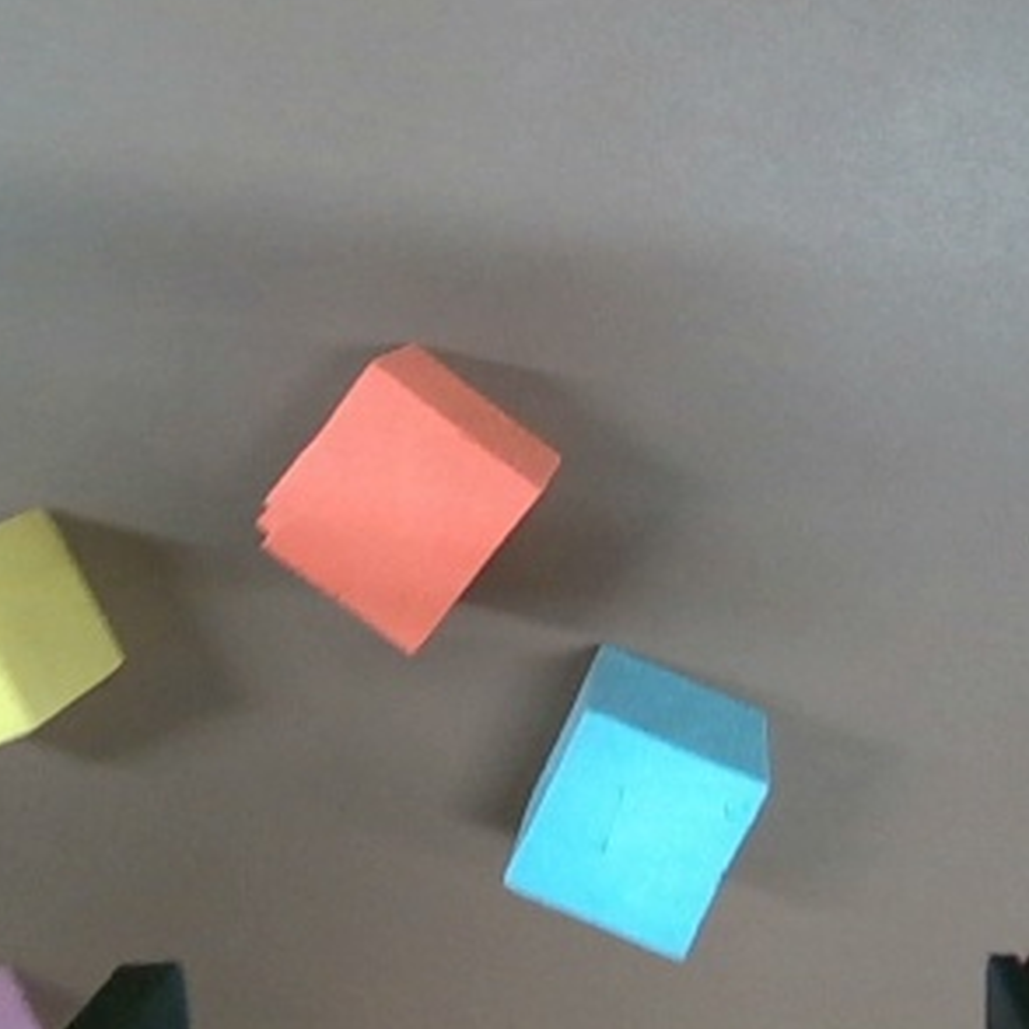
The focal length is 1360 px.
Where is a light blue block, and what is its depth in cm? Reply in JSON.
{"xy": [638, 803], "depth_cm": 39.1}
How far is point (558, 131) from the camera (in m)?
0.411
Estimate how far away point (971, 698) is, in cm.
44.0
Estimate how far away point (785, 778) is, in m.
0.448
